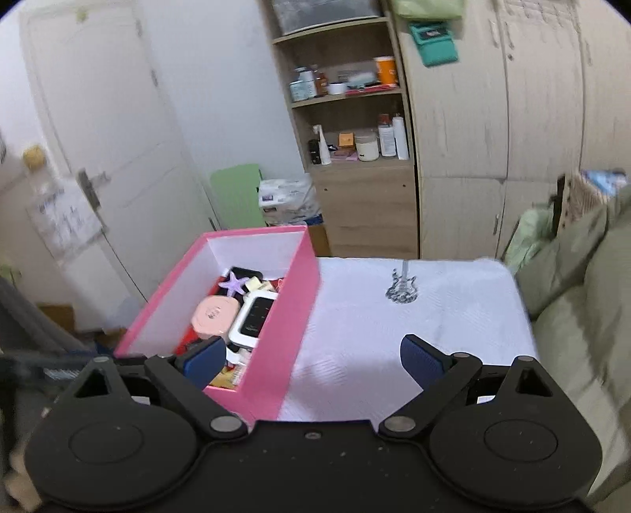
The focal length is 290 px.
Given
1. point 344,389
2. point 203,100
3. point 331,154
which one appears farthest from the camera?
point 203,100

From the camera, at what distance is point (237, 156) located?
5.428 ft

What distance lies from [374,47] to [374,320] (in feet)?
3.939

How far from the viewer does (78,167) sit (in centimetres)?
95.0

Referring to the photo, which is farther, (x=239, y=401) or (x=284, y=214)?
(x=284, y=214)

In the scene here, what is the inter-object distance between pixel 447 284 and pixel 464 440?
416 millimetres

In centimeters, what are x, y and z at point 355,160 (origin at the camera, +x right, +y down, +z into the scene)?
(17.4, -42.3, 123.9)

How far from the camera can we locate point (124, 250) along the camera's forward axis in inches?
48.60

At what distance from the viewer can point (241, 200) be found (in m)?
1.796

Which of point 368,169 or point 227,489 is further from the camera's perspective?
point 368,169

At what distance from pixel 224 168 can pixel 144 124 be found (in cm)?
59.2

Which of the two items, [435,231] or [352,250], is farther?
[352,250]

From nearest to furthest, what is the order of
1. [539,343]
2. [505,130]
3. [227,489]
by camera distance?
1. [227,489]
2. [539,343]
3. [505,130]

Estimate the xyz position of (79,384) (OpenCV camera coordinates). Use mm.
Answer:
(-70, 36, 59)

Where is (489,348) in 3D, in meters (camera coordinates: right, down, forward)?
(0.226, 0.115, 0.318)

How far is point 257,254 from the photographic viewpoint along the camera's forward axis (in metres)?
0.496

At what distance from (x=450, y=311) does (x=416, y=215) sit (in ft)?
3.042

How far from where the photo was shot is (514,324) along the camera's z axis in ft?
1.096

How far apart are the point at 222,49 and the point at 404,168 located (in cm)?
113.7

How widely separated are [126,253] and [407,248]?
1384 millimetres

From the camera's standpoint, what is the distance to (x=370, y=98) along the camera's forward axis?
1195 mm

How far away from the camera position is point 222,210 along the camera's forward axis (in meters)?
1.882

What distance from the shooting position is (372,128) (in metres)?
1.273
